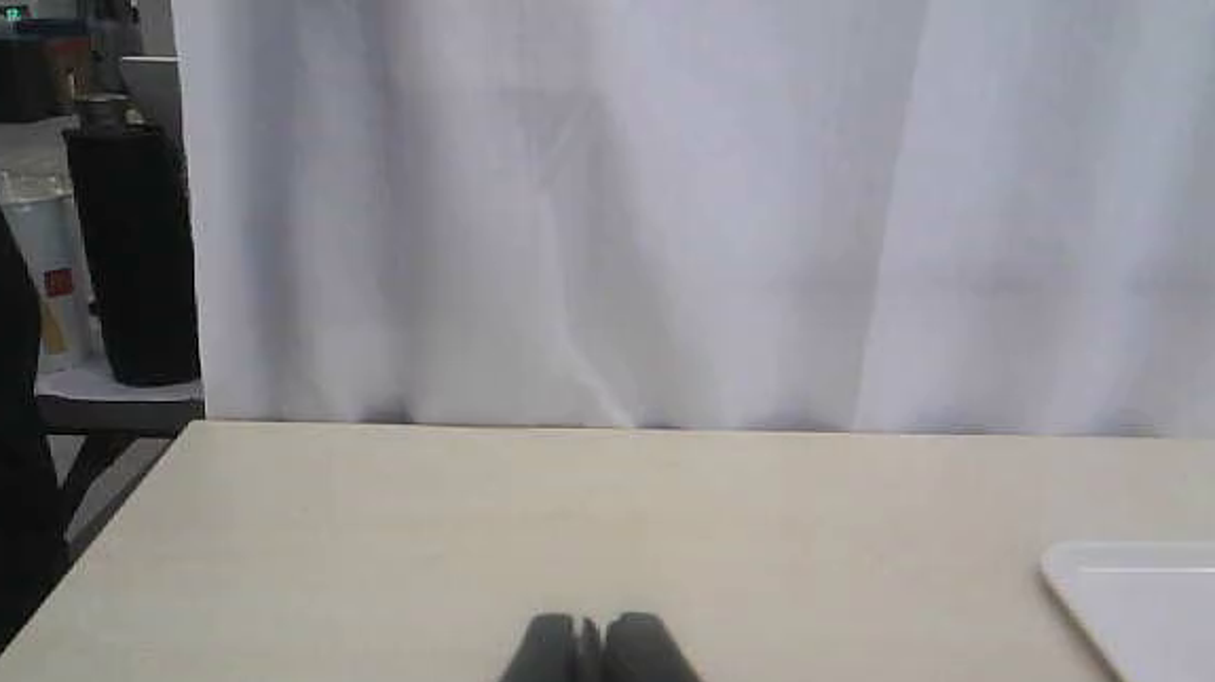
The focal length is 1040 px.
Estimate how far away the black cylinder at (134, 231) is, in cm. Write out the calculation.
Physical size: about 19.3 cm
Endpoints: (118, 130), (160, 382)
Apparent size = sqrt((160 - 118)^2 + (382 - 130)^2) = 255 px
Distance from the camera = focal length * physical size / apparent size = 1040 * 19.3 / 255 = 78.7 cm
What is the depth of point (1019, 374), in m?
0.698
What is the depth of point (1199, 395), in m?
0.715
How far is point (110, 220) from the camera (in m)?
0.774
